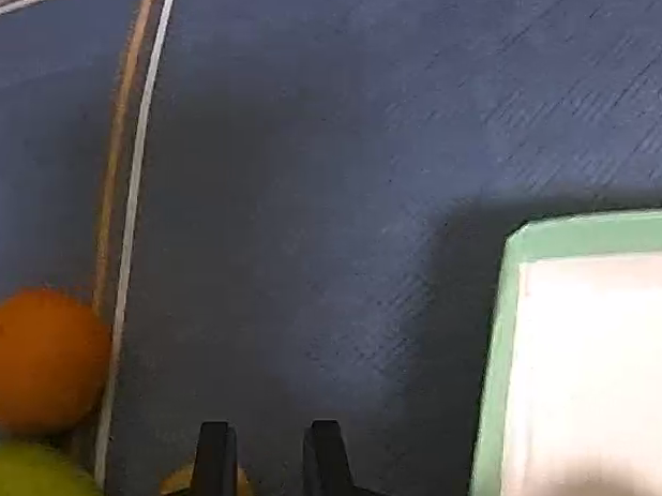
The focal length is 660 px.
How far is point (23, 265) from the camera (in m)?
0.198
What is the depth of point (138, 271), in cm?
18.0
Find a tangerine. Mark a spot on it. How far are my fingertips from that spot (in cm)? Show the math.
Where the fingertips would meet: pixel (265, 451), depth ≈ 12.9 cm
Tangerine: pixel (40, 350), depth ≈ 15.3 cm
Ahead = object depth - fingertip depth = 15.3 - 12.9 = 2.4 cm
Right of the fingertips ≈ -5.4 cm
Down from the fingertips ≈ -1.7 cm
Distance = √(ahead² + right² + down²) = √(2.4² + (-5.4)² + (-1.7)²) = 6.1 cm
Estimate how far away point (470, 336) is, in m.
0.141
